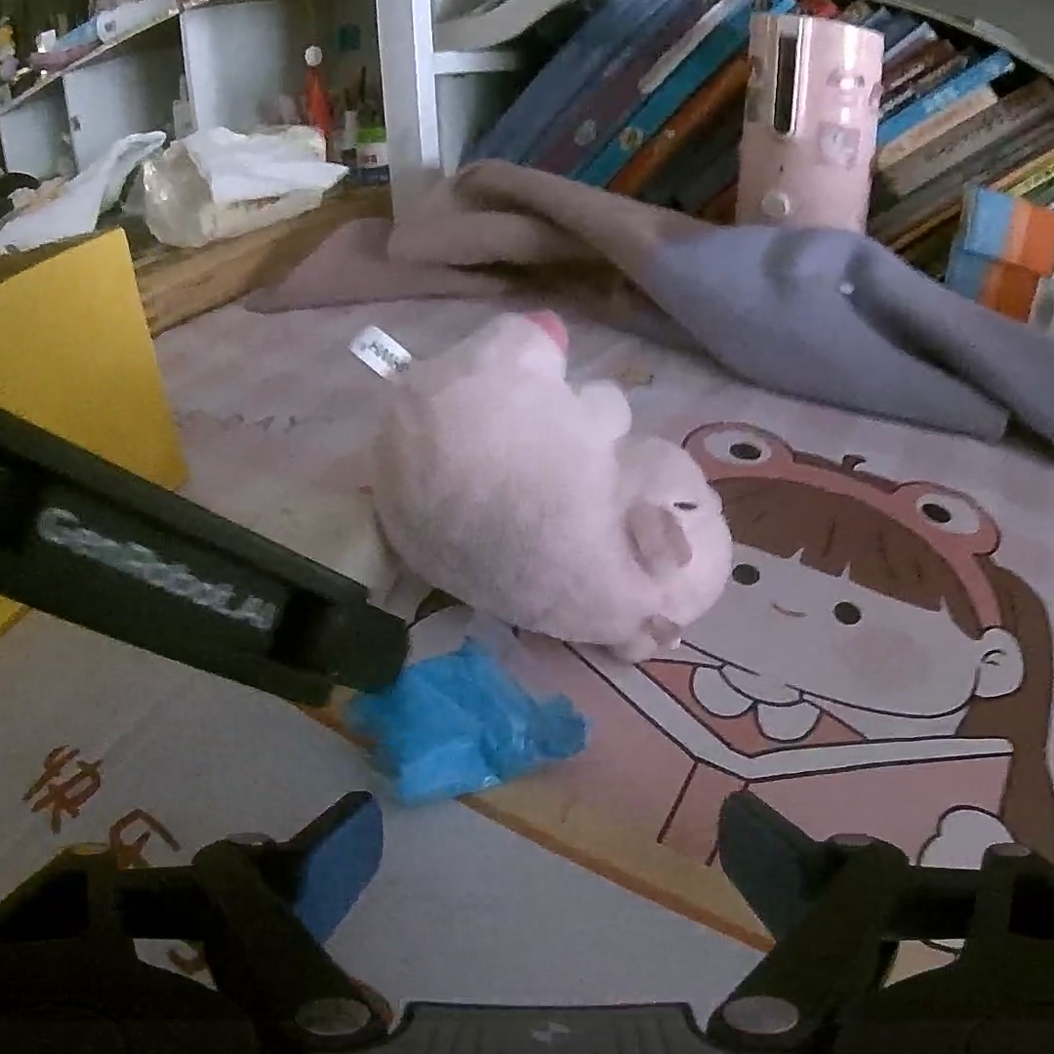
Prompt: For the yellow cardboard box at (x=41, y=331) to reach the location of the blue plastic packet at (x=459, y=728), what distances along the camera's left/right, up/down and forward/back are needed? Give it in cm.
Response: right by 16.2 centimeters, down by 13.2 centimeters and back by 2.9 centimeters

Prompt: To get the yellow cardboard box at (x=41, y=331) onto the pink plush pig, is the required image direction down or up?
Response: down

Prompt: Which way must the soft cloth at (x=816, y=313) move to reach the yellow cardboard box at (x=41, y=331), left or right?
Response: left

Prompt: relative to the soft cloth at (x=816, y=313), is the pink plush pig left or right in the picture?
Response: left

